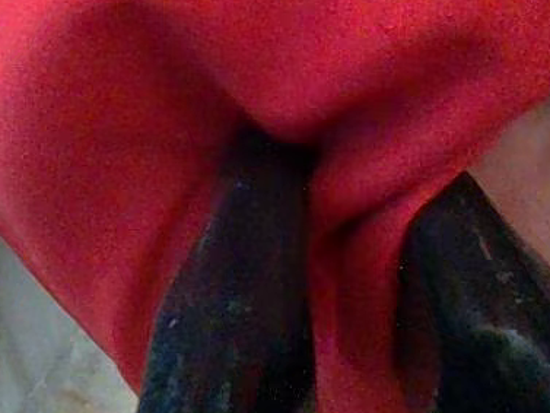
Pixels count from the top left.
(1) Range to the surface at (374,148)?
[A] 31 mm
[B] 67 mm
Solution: [B] 67 mm
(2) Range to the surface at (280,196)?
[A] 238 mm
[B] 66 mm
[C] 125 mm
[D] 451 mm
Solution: [B] 66 mm
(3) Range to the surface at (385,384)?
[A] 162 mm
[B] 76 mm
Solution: [B] 76 mm
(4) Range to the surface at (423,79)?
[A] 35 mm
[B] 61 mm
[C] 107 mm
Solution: [B] 61 mm
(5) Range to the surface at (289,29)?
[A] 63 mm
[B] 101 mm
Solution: [A] 63 mm
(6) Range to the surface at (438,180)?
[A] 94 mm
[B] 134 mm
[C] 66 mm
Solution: [C] 66 mm
